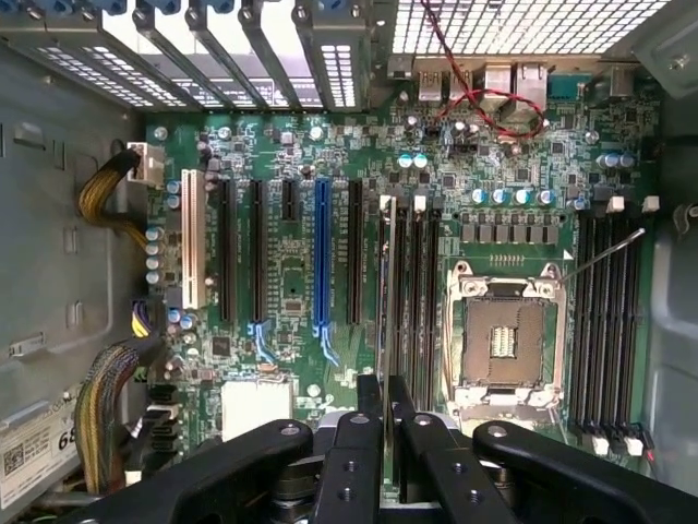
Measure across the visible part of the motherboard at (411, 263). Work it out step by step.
Actual size: about 31.9 cm
Opposite edges: (147, 270), (650, 257)
Apparent size = sqrt((650 - 147)^2 + (270 - 257)^2) = 503 px
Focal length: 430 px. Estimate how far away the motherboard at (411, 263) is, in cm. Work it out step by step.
Distance from the camera = focal length * actual size / apparent size = 430 * 31.9 / 503 = 27.3 cm
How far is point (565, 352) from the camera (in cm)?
27.2
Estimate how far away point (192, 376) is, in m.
0.284
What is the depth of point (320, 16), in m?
0.159
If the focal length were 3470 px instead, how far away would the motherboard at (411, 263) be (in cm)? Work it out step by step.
Distance from the camera = focal length * actual size / apparent size = 3470 * 31.9 / 503 = 220.1 cm
